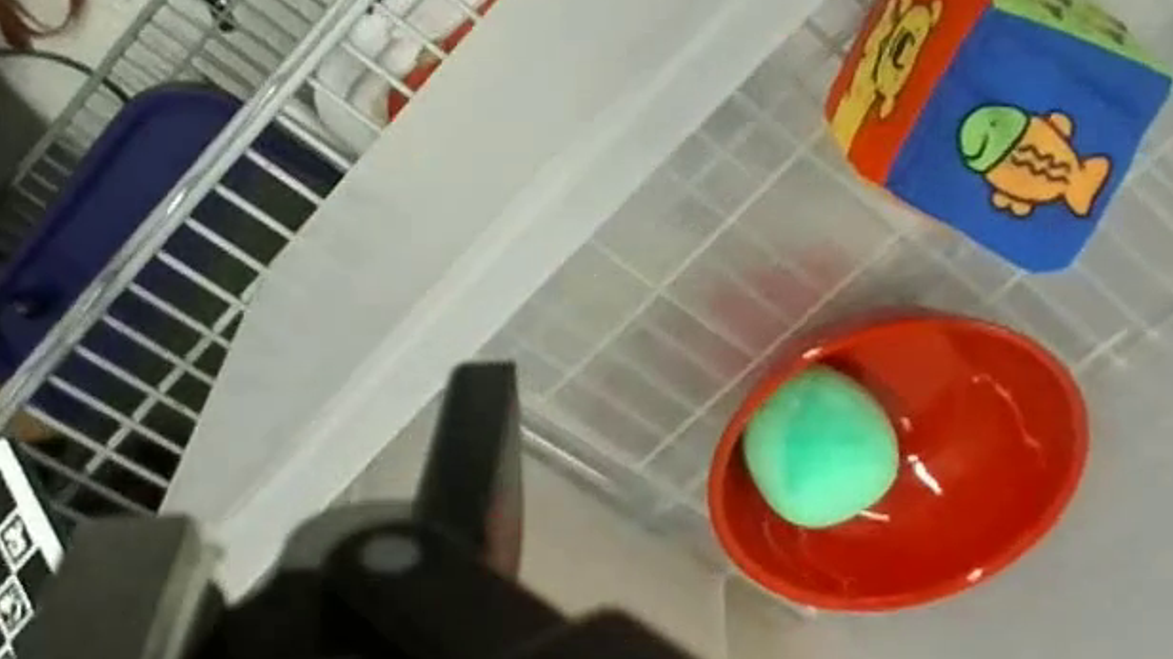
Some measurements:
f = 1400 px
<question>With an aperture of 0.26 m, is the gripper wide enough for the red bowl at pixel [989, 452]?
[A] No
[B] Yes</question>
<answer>[B] Yes</answer>
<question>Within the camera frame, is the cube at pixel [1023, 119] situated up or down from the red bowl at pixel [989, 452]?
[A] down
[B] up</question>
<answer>[B] up</answer>
